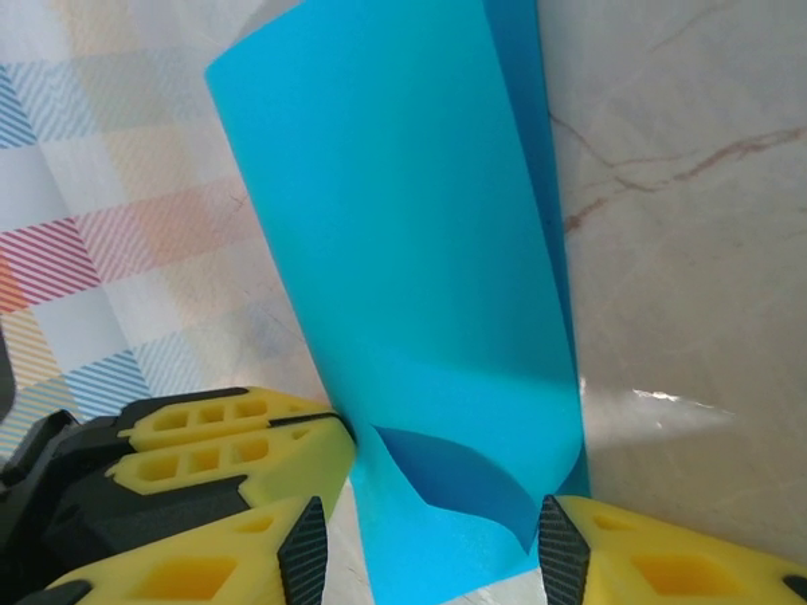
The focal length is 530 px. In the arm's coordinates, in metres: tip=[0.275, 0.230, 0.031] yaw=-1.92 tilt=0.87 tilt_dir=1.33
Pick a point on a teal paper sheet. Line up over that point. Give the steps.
Teal paper sheet: pixel (368, 117)
Where the gripper would land: (513, 462)
Error right in the image ≈ -0.037 m
Error up in the image ≈ 0.061 m
Image right, in the arm's axes = (cos(yaw), sin(yaw)) = (cos(-1.92), sin(-1.92)) = (-0.342, -0.940)
Image up, in the arm's axes = (-sin(yaw), cos(yaw)) = (0.940, -0.342)
Move = error right × image right + error up × image up = -0.037 × (-0.342, -0.940) + 0.061 × (0.940, -0.342) = (0.070, 0.014) m
Target = tip + move = (0.275, 0.230) + (0.070, 0.014) = (0.345, 0.244) m
Length of the move = √(0.070² + 0.014²) = 0.071 m
Lined up already (within 0.02 m)? 0.071 ≥ 0.02, so no
